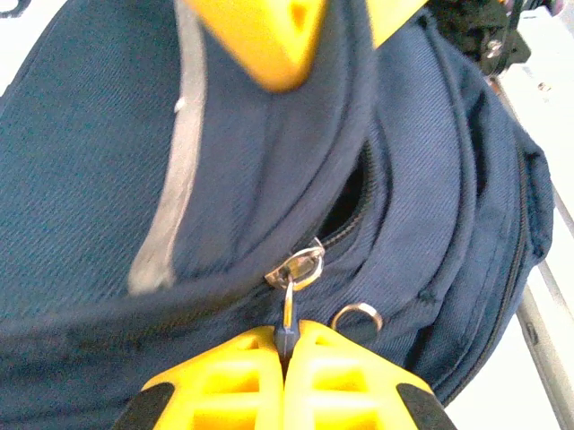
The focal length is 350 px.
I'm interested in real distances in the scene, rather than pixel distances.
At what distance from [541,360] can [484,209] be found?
0.359ft

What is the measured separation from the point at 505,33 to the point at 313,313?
12.61 inches

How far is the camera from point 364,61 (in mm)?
66

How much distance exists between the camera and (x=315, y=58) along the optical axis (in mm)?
72

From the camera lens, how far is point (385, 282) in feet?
0.334

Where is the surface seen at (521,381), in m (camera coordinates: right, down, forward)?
(0.125, 0.085, 0.181)

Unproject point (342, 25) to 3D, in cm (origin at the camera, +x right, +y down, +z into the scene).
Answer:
(1.2, -3.8, 6.9)

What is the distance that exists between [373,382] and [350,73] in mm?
58

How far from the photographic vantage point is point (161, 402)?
0.192 ft

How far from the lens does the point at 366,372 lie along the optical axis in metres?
0.069

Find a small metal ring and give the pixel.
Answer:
[356,315]

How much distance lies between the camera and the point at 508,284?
131 millimetres

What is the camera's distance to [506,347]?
7.44 inches

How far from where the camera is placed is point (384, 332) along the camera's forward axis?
106 mm

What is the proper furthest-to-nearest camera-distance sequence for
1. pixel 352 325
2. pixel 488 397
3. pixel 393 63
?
pixel 488 397
pixel 393 63
pixel 352 325

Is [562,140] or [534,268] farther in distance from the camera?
[562,140]

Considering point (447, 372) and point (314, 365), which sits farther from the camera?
point (447, 372)

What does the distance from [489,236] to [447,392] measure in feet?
0.200
